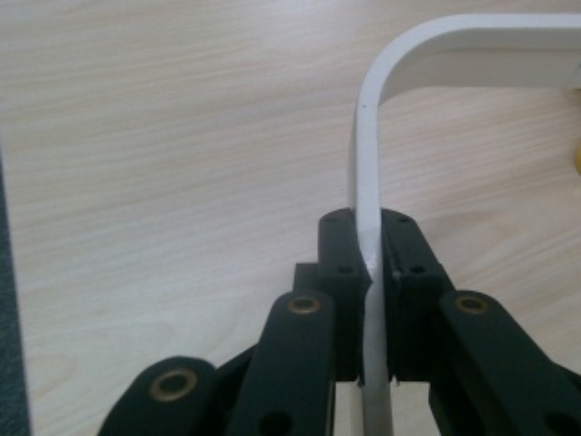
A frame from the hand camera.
**Question:** Could you estimate how far the surface at (x=396, y=249) is from the camera? [cm]
**Answer:** 8.1 cm.

**Question:** Please report how much more distance separates the camera from the surface at (x=182, y=137) than from the surface at (x=367, y=297). [cm]
**Answer:** 17.5 cm.

**Question:** Camera-to-surface at (x=456, y=151) range? [cm]
**Answer:** 27.0 cm.

**Question:** Is the camera more than 50 cm away from the surface at (x=311, y=138)?
**Answer:** No.

**Question:** Give me the range from the camera to the surface at (x=195, y=108). [cm]
**Answer:** 26.7 cm.

